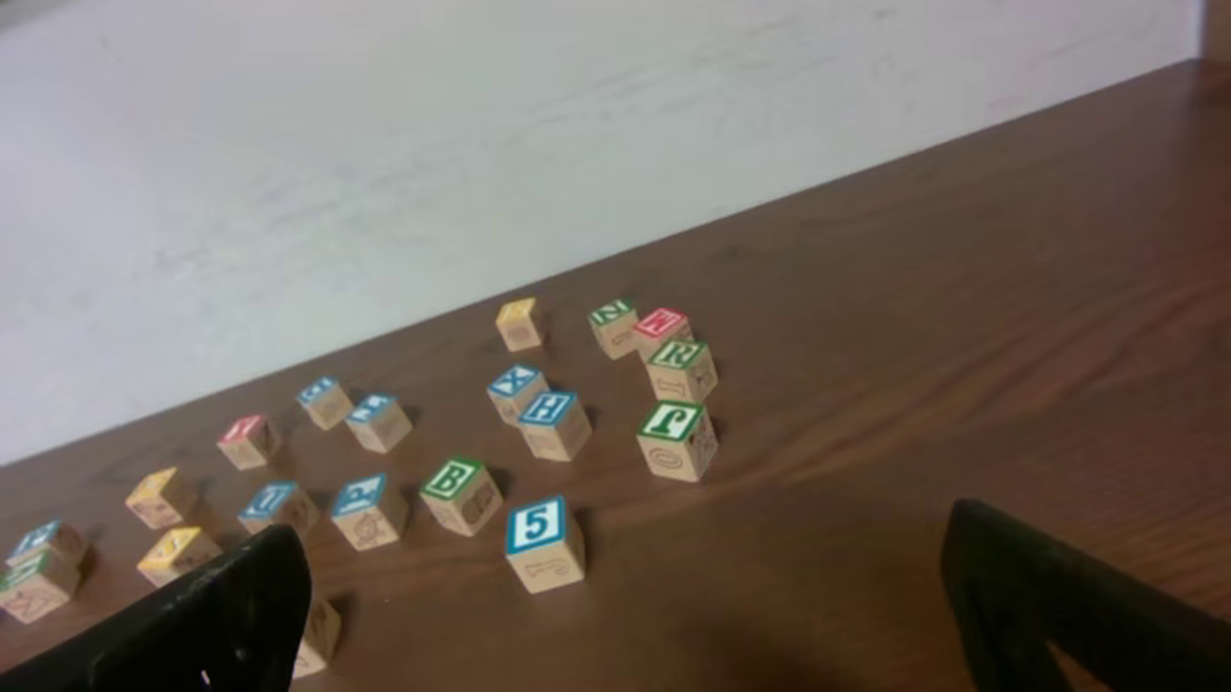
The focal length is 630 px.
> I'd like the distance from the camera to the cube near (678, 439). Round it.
About 13 inches.
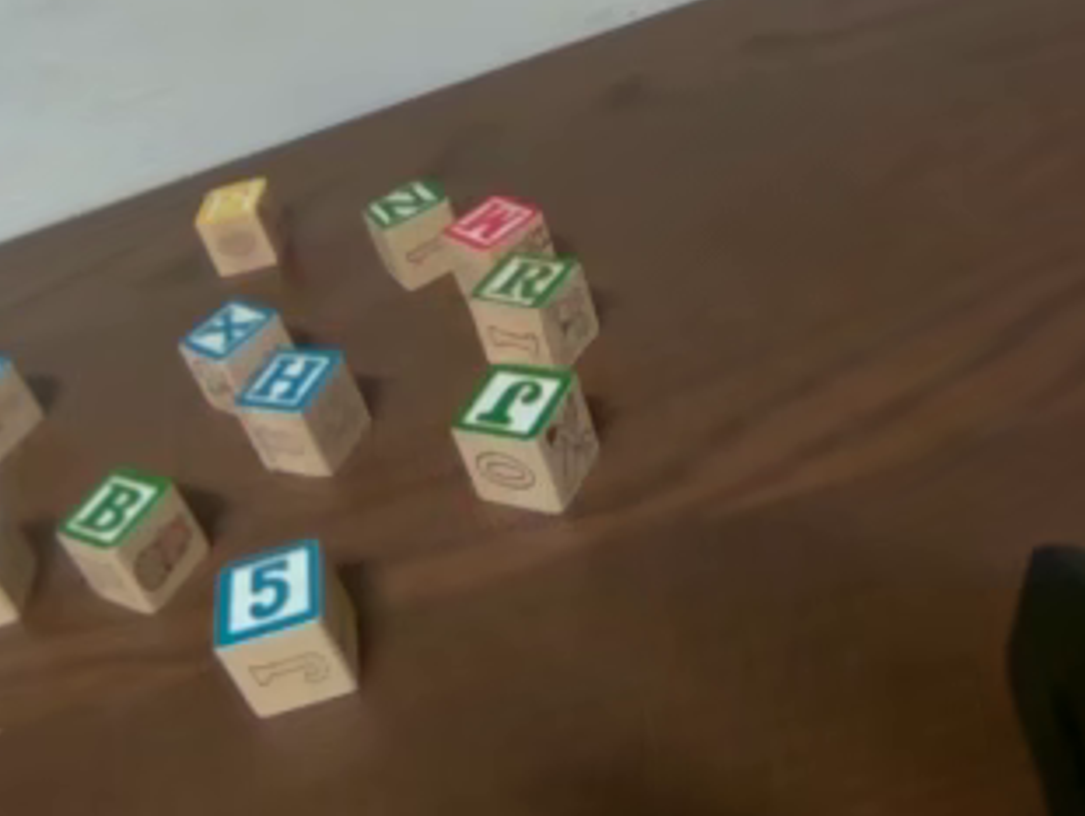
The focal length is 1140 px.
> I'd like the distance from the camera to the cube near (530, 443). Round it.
About 13 inches.
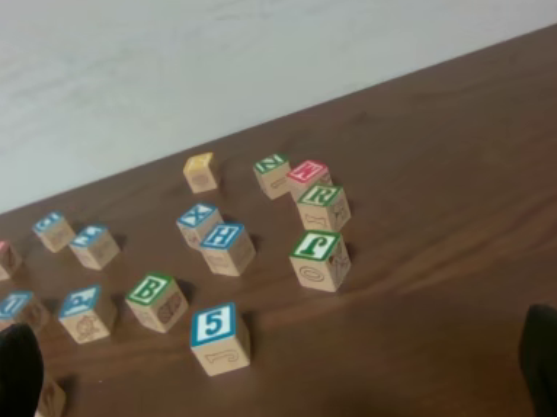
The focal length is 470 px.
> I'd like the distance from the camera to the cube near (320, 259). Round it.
About 13 inches.
